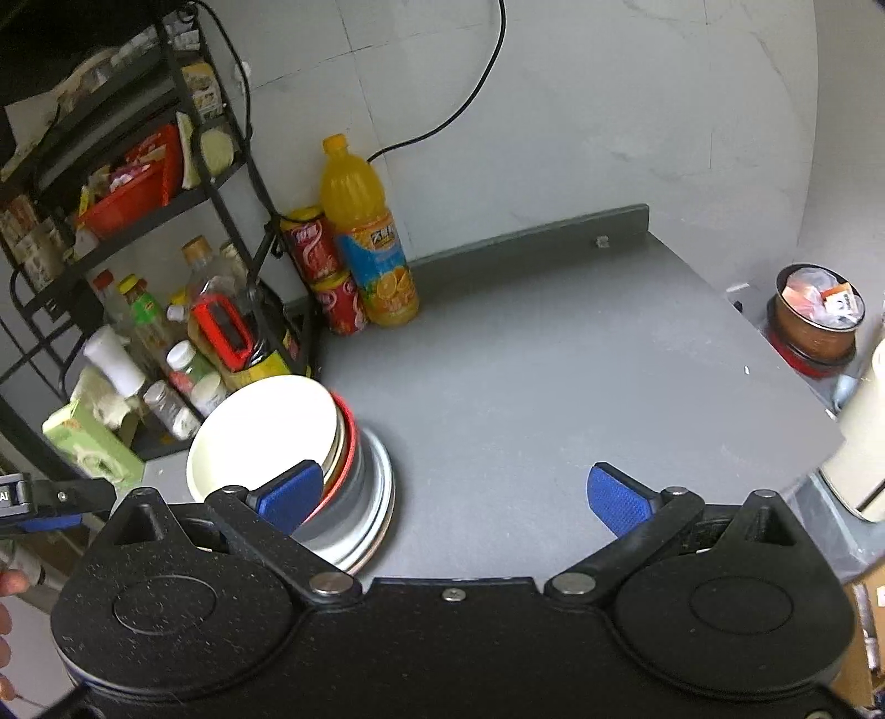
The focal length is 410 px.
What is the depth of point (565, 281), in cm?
60.2
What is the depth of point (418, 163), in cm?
53.7
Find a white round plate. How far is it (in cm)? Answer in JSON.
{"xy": [277, 423], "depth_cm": 35.4}
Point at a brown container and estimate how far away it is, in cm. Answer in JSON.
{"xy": [791, 321], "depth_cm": 62.0}
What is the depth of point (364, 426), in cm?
48.8
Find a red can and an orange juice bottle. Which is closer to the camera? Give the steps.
Red can: pixel (336, 293), depth ≈ 56.7 cm
Orange juice bottle: pixel (352, 193), depth ≈ 46.5 cm
Compare the depths: 46.5 < 56.7
Answer: orange juice bottle
